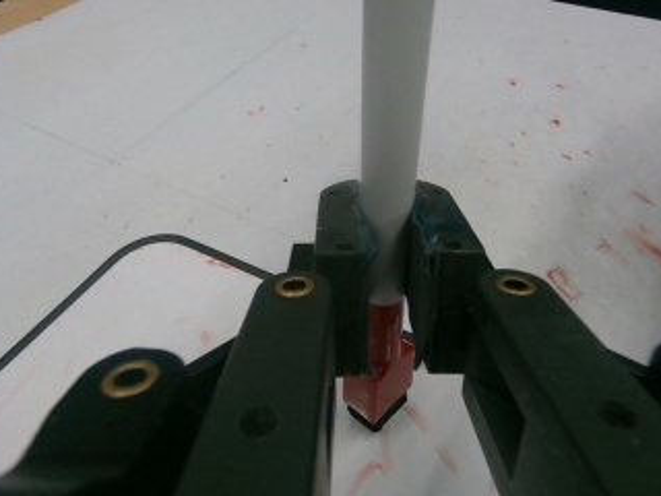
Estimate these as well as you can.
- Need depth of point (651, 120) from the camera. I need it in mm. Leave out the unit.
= 221
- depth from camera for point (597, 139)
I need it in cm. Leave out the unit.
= 21.2
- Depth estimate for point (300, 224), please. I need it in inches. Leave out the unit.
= 7.0
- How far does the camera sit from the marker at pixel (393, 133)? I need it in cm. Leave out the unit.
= 8.3
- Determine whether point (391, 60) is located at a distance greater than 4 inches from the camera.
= nope
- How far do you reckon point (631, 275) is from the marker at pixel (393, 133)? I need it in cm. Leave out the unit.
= 12.9
